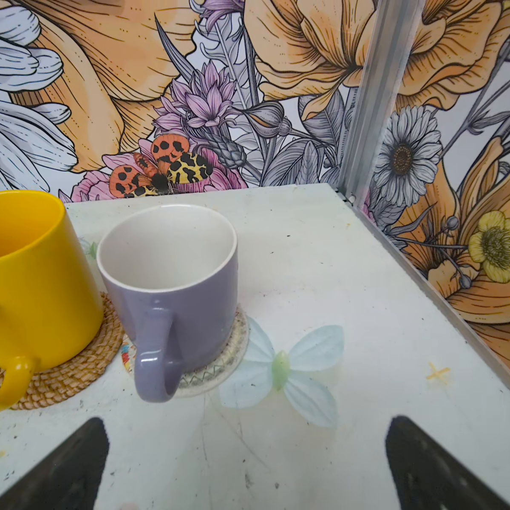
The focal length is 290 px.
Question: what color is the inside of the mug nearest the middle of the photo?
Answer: the inside of that mug is white.

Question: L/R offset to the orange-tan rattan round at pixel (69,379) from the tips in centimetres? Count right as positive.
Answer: -12.7

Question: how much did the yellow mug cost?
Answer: can't tell from a photo

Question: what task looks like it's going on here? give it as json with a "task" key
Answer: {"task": "possibly picking up or placing a mug on a coaster"}

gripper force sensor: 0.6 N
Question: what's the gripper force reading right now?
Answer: the gripper force sensor reads 0.6 N.

